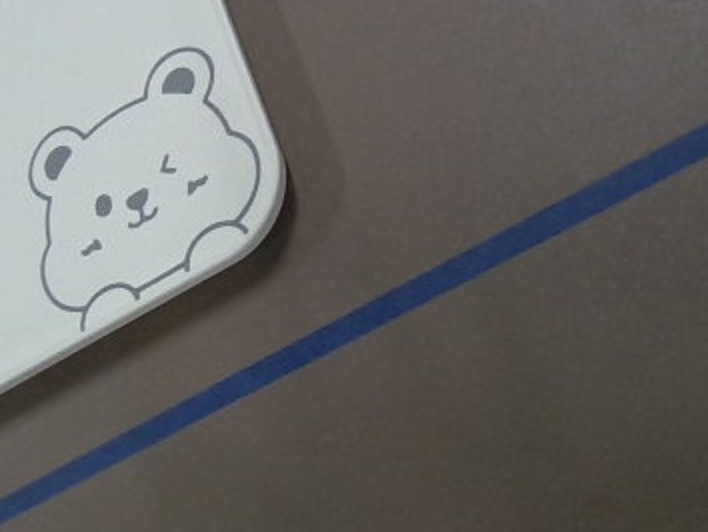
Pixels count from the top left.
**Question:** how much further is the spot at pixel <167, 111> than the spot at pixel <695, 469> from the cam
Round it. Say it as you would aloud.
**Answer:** five inches

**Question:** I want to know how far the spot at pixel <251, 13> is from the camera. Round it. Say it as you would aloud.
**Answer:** sixteen inches

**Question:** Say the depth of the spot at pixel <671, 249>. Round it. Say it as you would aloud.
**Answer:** twelve inches

